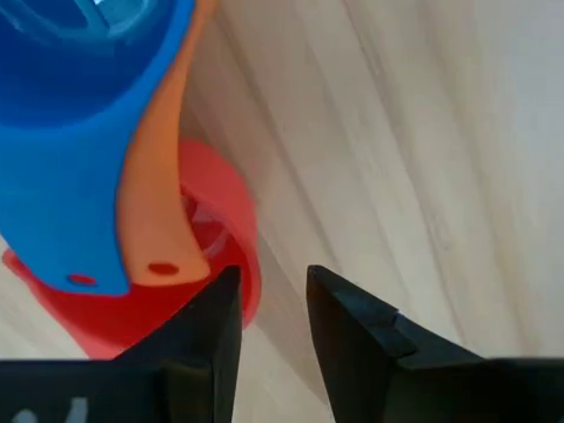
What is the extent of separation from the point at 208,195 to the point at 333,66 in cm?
5.9

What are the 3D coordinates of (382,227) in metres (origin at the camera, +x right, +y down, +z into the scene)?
(0.039, 0.006, 0.156)

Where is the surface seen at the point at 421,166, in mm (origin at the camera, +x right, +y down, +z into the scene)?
(49, -16, 143)

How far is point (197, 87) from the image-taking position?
0.418 feet

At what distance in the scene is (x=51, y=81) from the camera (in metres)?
0.10

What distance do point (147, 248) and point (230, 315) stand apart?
44 mm

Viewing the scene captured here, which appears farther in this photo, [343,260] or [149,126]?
[343,260]

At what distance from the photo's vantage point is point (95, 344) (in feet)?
0.41

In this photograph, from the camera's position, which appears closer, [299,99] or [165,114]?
[165,114]

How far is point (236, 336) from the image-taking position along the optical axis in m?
0.08

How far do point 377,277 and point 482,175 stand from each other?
5.8cm

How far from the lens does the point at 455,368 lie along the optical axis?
4.8 centimetres

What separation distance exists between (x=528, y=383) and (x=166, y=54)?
7.3cm

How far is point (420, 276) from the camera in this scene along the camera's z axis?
0.554 feet

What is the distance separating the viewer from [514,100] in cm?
13.1

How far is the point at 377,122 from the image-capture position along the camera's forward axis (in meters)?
0.13

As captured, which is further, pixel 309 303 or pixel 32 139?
pixel 309 303
